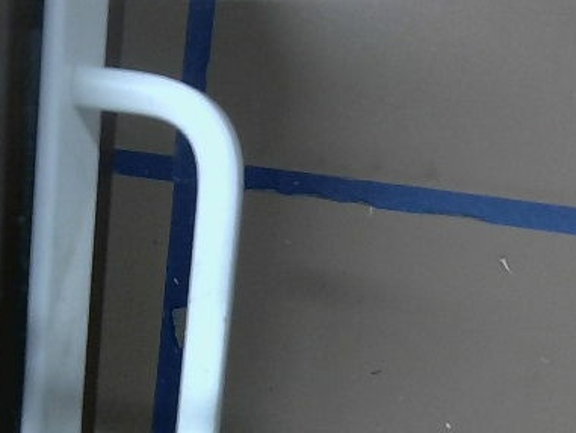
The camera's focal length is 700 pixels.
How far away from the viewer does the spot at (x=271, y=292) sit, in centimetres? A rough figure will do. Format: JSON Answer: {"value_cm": 27}
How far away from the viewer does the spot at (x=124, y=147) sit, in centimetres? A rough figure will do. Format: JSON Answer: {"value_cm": 27}
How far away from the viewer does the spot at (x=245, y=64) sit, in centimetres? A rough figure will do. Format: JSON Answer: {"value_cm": 26}
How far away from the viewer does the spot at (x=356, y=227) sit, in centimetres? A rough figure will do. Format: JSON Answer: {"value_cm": 26}
